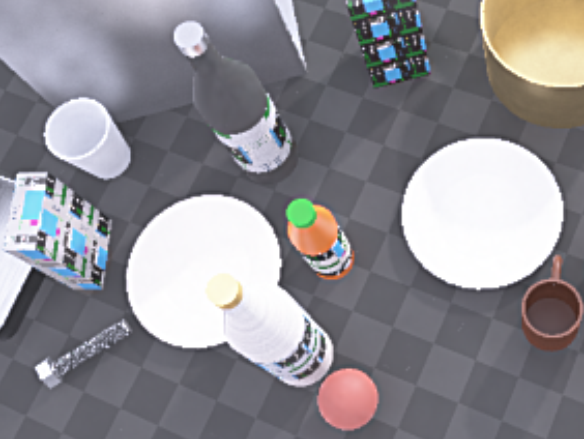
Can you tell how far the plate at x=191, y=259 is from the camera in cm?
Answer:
114.1
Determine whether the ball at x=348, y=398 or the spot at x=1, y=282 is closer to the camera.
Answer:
ball at x=348, y=398
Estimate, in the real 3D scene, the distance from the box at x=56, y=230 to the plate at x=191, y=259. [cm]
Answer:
16.9
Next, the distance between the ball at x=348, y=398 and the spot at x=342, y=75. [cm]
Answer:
44.7
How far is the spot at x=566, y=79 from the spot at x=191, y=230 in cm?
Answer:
51.9
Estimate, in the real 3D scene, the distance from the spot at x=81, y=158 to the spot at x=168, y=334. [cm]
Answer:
24.1
